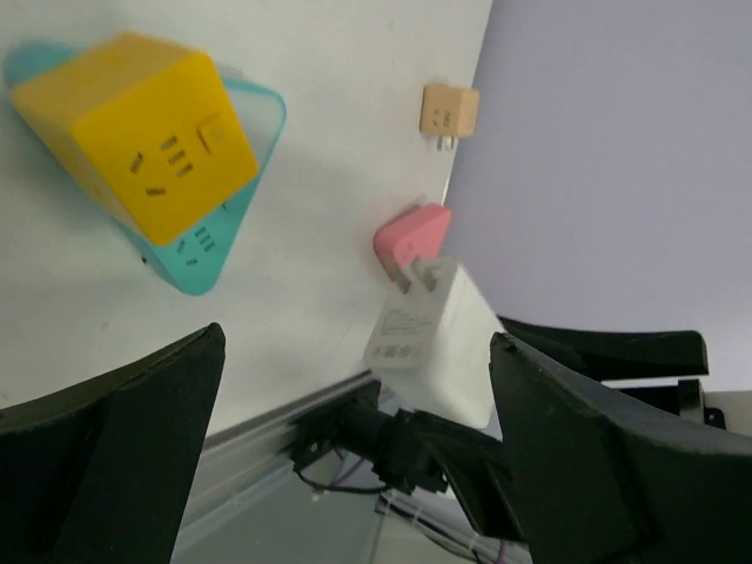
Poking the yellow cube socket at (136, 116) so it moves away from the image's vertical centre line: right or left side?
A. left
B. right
B
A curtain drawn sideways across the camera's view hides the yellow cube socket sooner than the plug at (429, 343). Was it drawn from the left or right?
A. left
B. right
A
